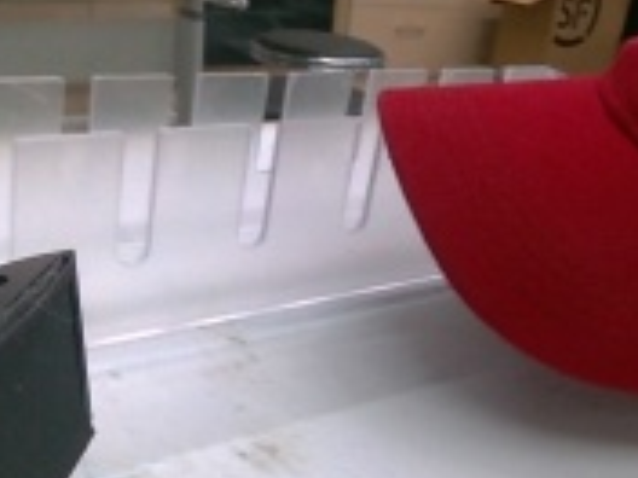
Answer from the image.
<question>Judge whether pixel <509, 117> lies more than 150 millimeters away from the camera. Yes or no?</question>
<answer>yes</answer>
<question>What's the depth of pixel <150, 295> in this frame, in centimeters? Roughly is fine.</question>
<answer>It's about 24 centimeters away.</answer>
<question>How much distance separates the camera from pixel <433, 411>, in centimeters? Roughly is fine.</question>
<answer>Approximately 23 centimeters.</answer>
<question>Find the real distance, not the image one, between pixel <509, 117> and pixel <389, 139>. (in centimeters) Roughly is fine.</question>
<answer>I get 4 centimeters.</answer>
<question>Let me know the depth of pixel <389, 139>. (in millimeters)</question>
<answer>Roughly 239 millimeters.</answer>
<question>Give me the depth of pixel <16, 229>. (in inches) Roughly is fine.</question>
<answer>Its depth is about 8 inches.</answer>
